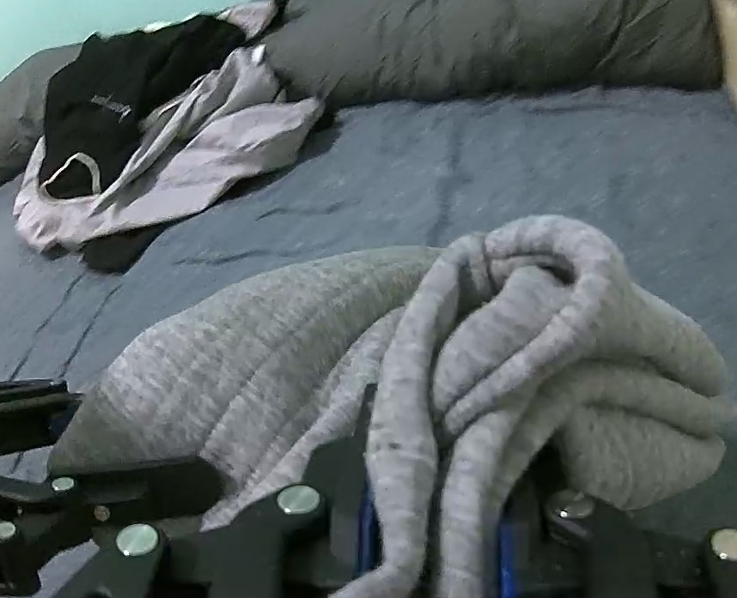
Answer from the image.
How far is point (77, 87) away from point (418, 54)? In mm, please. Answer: Approximately 586 mm.
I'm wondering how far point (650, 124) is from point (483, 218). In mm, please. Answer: Approximately 259 mm.
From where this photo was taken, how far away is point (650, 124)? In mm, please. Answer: Approximately 568 mm.
